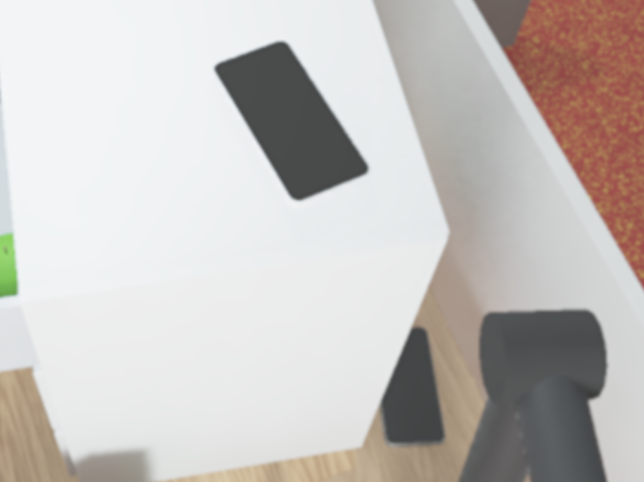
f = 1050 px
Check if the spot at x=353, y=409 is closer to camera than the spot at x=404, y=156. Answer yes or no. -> No
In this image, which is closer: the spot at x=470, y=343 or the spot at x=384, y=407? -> The spot at x=384, y=407 is in front.
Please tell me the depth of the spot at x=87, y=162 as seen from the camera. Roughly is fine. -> Its depth is about 0.80 m.
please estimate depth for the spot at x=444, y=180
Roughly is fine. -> Maybe 1.41 m.
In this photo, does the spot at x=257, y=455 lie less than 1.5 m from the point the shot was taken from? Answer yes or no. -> Yes
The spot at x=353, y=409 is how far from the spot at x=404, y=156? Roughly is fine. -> approx 0.35 m
